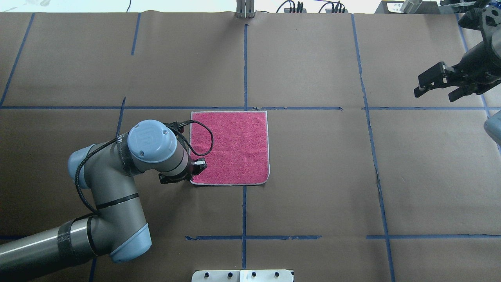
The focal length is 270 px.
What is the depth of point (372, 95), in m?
0.919
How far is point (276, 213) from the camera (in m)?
0.780
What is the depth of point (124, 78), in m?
0.931
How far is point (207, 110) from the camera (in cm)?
89.2
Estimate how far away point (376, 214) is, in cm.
78.2
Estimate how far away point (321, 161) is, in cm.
83.3
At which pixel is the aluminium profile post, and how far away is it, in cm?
(244, 9), 99.2 cm
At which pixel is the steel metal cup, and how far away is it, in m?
(409, 6), 1.077 m
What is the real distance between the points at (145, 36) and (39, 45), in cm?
37.9
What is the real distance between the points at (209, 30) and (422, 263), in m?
1.002
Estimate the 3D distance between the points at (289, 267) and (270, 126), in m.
0.413
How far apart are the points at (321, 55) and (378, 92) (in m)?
0.232
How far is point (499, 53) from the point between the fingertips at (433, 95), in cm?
17.6
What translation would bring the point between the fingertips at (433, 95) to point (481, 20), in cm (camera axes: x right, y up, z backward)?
0.0, 11.5, 13.4
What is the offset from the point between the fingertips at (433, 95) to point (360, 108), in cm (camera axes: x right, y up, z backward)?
-6.5, 0.1, -26.3
